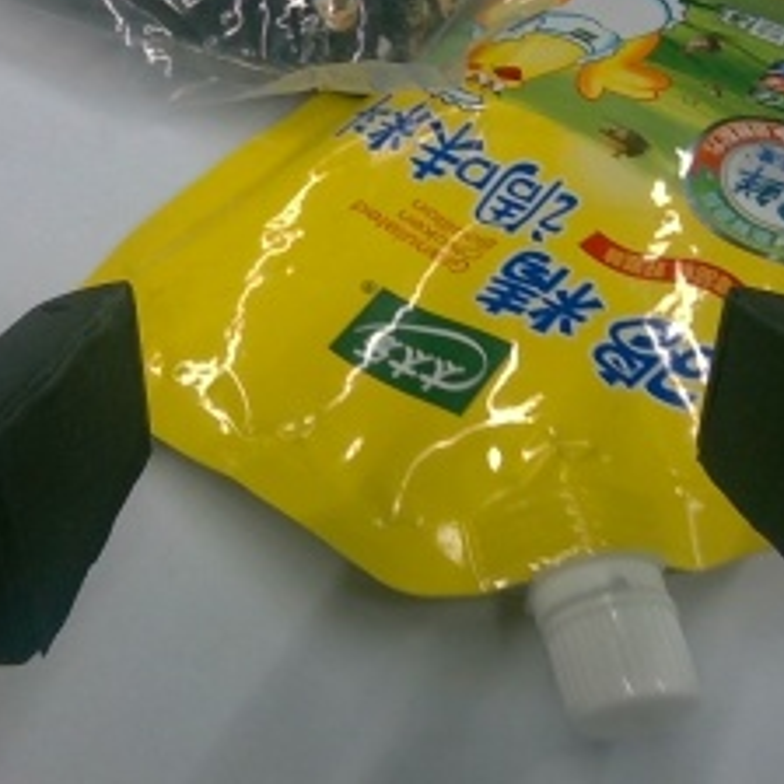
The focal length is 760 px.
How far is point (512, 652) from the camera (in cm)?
13.0
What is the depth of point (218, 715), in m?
0.123
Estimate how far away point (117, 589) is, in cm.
13.5
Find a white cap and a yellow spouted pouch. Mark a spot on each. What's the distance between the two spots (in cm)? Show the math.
White cap: pixel (603, 603), depth ≈ 11.0 cm
Yellow spouted pouch: pixel (435, 278), depth ≈ 16.1 cm
Difference in the image plane ≈ 5.7 cm
Depth difference = 16.1 − 11.0 = 5.1 cm
Distance = √(difference in the image plane² + depth difference²) = √(5.7² + 5.1²) = 7.6 cm
